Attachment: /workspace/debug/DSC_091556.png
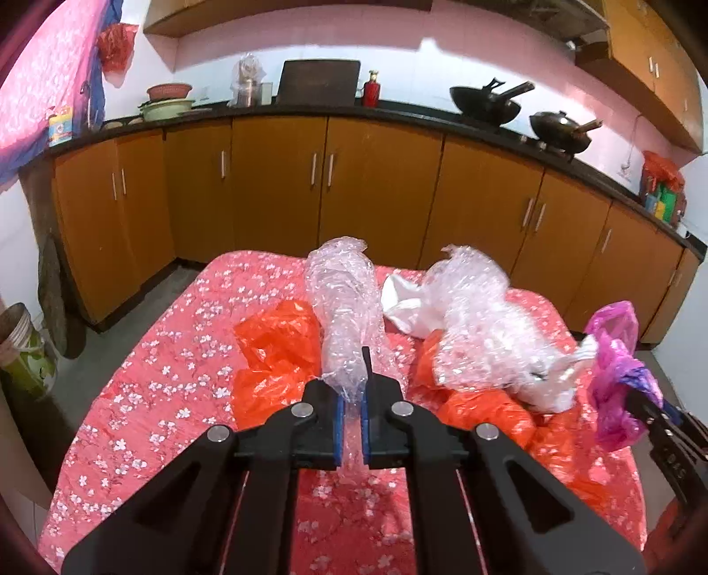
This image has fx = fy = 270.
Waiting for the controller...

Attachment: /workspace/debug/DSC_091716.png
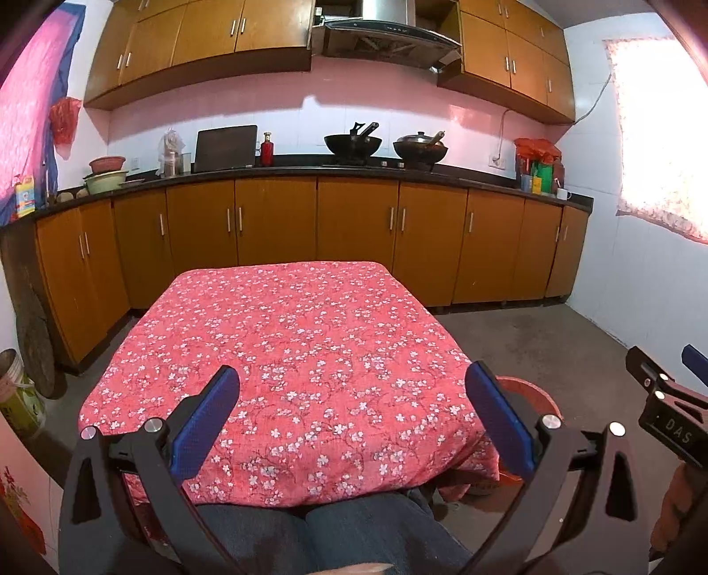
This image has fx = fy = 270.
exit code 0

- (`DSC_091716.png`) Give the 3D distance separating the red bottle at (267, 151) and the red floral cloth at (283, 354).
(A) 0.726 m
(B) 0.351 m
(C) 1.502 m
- C
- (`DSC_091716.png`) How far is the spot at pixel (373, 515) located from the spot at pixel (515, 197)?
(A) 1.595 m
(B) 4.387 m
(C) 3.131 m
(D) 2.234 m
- A
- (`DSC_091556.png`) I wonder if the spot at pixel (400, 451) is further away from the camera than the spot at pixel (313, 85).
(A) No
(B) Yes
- A
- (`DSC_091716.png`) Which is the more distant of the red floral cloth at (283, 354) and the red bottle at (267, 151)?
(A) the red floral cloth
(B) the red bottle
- B
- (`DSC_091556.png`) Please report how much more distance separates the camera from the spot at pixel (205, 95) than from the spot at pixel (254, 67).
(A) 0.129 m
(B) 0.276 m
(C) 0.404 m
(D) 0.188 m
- B
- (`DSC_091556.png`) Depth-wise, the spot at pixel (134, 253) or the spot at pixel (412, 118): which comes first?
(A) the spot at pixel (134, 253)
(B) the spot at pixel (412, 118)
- B
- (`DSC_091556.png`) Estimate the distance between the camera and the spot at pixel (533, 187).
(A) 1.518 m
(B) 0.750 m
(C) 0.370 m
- B
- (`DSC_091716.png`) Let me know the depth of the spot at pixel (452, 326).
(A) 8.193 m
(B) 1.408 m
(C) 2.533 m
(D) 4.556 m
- B
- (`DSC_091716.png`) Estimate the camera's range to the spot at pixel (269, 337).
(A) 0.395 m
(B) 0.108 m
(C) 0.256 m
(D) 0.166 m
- A
